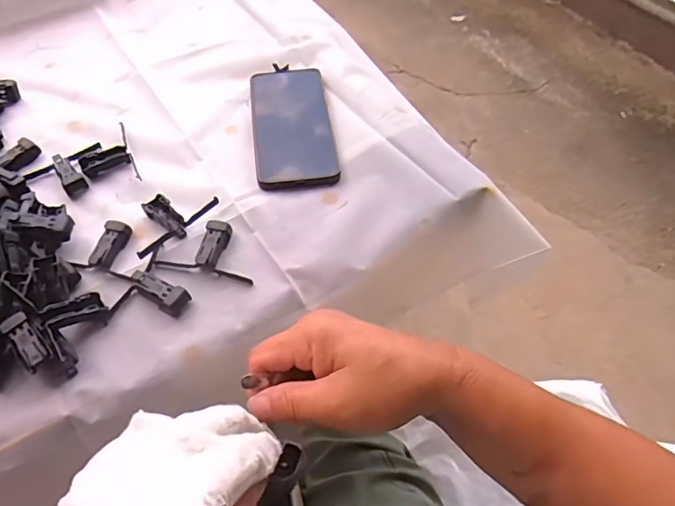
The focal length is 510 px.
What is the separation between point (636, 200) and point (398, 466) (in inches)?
40.17

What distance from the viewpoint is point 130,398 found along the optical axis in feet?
1.16

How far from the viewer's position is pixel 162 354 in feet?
1.22

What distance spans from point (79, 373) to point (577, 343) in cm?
89.0

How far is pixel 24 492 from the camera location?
0.33 metres

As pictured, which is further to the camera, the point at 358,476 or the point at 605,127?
the point at 605,127

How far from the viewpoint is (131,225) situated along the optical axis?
0.44 metres

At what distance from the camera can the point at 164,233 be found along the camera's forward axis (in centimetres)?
42.8

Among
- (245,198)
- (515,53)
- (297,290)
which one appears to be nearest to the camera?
(297,290)

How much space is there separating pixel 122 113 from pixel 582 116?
126.2 centimetres

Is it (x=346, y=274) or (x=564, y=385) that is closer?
(x=346, y=274)

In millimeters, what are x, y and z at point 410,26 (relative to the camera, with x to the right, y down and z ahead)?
(229, -722, 1663)

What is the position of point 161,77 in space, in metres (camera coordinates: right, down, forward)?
(-0.202, -0.201, 0.571)

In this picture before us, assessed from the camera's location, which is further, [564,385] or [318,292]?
[564,385]

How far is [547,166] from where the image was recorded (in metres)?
1.30

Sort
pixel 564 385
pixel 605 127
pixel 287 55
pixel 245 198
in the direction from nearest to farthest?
pixel 245 198, pixel 287 55, pixel 564 385, pixel 605 127

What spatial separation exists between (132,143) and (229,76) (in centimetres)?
14.7

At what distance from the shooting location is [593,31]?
1661mm

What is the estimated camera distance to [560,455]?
279 mm

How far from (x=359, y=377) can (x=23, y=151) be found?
41.2 cm

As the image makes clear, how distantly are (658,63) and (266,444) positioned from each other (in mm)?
1731

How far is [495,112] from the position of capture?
1.38 metres

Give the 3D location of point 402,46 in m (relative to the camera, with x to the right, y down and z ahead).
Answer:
(0.192, -0.625, 1.574)
